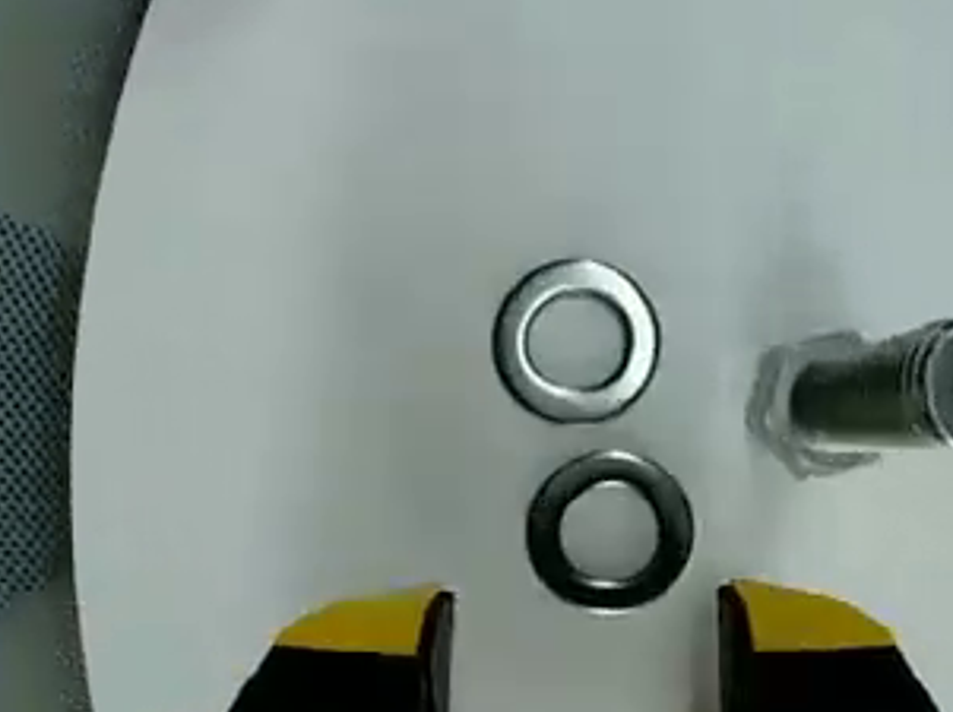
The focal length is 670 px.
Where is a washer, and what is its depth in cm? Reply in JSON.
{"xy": [568, 280], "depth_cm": 14.9}
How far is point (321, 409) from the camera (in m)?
0.146
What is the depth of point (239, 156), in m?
0.160
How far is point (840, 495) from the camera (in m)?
0.138
